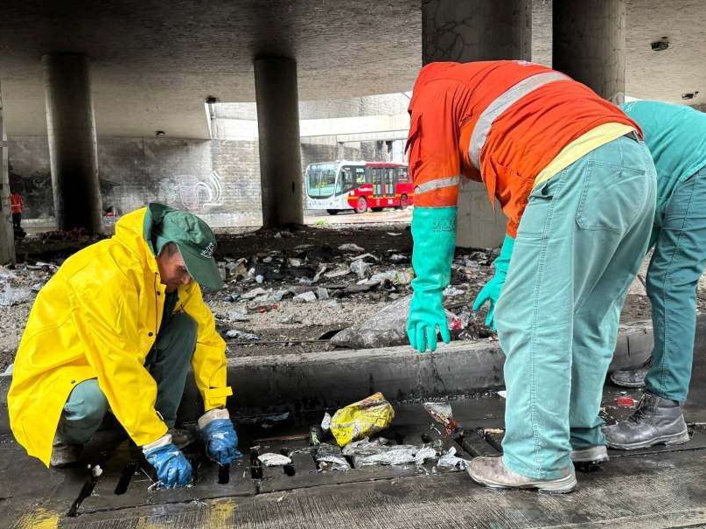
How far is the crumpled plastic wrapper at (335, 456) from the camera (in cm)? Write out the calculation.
Endpoints: (314, 459), (349, 462)
True size ≈ 15.0 cm
Size in pixels = √((349 - 314)² + (462 - 459)²) = 35 px
Focal length ≈ 630 px
Distance = focal length × true size / size in pixels = 630 × 15.0 / 35 = 270.0 cm
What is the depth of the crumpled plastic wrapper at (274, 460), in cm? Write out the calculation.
Endpoints: (258, 459), (291, 459)
True size ≈ 14.2 cm
Size in pixels = 291 - 258 = 33 px
Distance = focal length × true size / size in pixels = 630 × 14.2 / 33 = 271.1 cm
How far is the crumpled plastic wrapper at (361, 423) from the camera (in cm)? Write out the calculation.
Endpoints: (330, 433), (392, 406)
True size ≈ 31.3 cm
Size in pixels = √((392 - 330)² + (433 - 406)²) = 68 px
Distance = focal length × true size / size in pixels = 630 × 31.3 / 68 = 290.0 cm
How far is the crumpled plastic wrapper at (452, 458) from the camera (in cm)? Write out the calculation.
Endpoints: (436, 461), (468, 461)
True size ≈ 13.1 cm
Size in pixels = 468 - 436 = 32 px
Distance = focal length × true size / size in pixels = 630 × 13.1 / 32 = 257.9 cm
